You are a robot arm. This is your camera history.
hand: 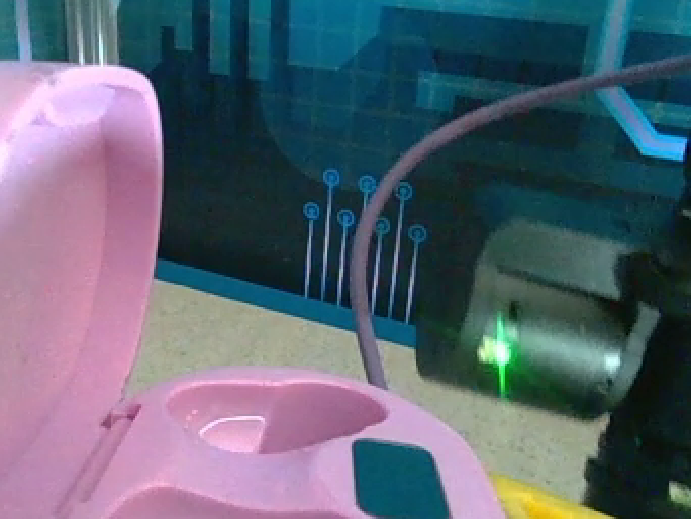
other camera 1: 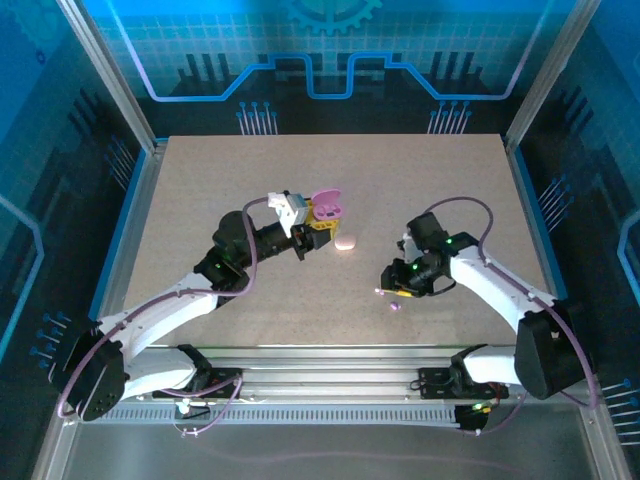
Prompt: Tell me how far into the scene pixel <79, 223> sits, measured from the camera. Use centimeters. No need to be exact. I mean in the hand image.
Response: 8 cm

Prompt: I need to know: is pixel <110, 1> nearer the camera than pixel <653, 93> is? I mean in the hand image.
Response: No

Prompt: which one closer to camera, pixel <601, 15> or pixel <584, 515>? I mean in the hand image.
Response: Pixel <584, 515>

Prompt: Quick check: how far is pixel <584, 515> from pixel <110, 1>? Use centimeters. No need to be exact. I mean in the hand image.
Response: 80 cm

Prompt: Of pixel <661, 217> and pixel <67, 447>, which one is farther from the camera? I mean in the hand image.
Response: Pixel <661, 217>

